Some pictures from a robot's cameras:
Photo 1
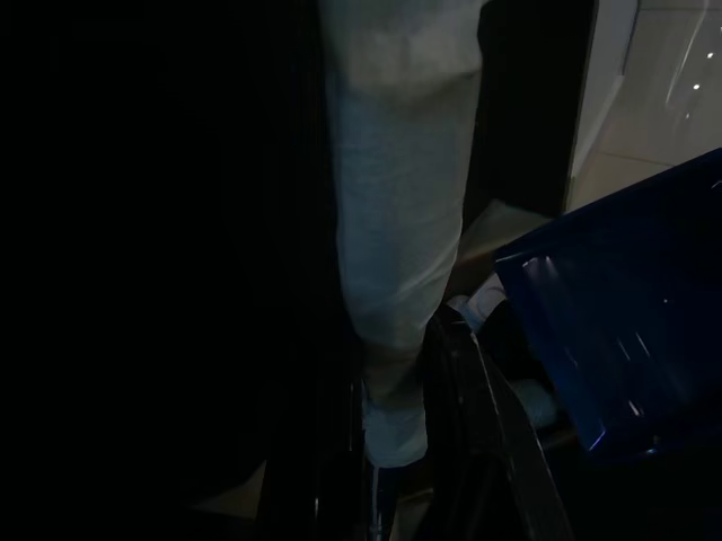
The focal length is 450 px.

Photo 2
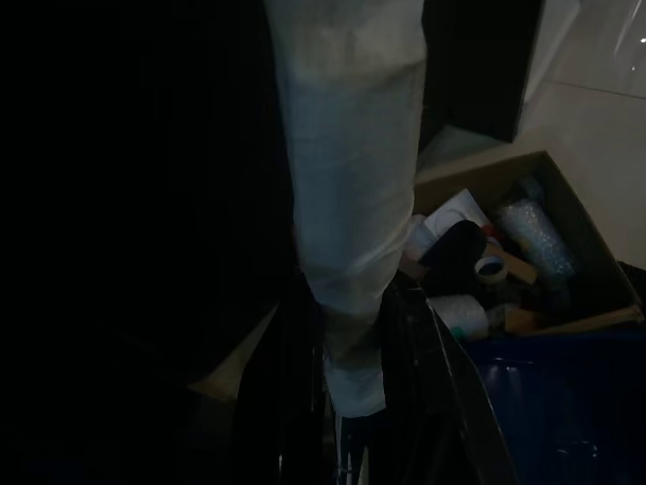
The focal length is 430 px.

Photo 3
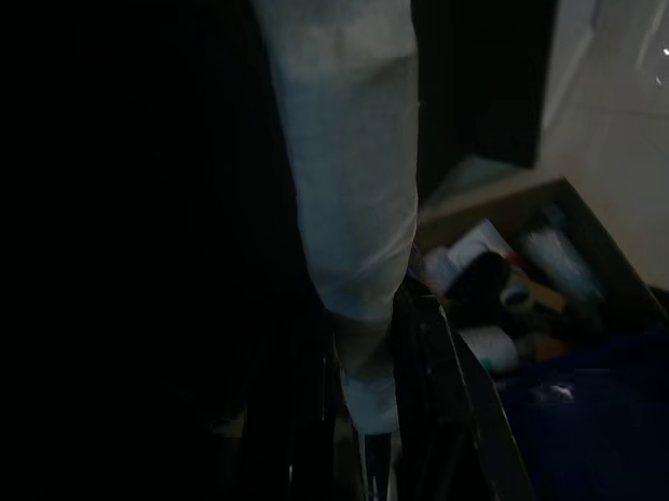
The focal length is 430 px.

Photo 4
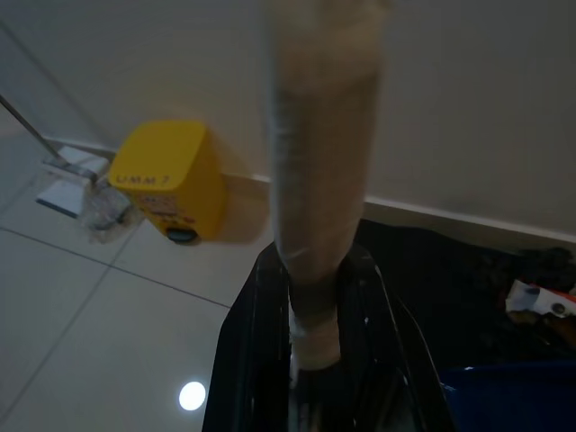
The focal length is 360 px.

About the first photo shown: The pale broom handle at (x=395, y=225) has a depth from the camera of 3 inches.
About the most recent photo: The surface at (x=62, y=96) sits 40 inches from the camera.
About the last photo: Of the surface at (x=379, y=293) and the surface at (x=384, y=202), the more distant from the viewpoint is the surface at (x=384, y=202).
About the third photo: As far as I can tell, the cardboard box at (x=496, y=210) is 29 inches from the camera.
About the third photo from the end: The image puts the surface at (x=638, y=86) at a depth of 36 inches.
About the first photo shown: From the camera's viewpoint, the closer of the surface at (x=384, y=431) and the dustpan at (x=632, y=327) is the surface at (x=384, y=431).
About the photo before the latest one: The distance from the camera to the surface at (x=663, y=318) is 22 inches.
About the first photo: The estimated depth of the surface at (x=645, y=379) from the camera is 20 inches.
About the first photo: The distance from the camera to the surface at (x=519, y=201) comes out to 39 inches.
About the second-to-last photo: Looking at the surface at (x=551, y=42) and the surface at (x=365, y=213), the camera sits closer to the surface at (x=365, y=213).
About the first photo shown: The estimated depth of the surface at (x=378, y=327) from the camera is 3 inches.
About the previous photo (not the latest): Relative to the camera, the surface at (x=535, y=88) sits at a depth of 31 inches.
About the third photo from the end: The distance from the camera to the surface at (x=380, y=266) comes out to 3 inches.
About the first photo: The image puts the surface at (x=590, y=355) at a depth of 21 inches.
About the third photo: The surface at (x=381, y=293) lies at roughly 3 inches from the camera.
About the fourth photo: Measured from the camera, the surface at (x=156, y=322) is 36 inches away.
